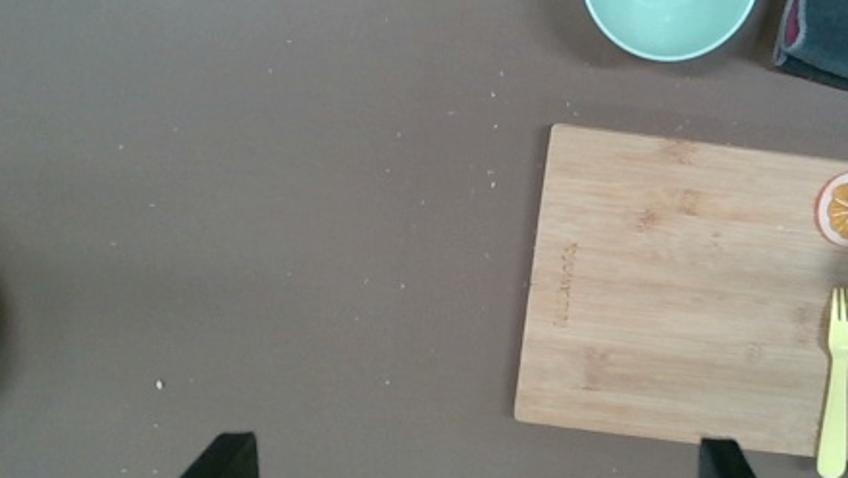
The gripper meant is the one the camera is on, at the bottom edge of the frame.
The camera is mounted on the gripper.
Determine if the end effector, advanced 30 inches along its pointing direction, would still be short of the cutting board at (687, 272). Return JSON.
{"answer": false}
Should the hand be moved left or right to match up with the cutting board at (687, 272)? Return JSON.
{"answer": "right"}
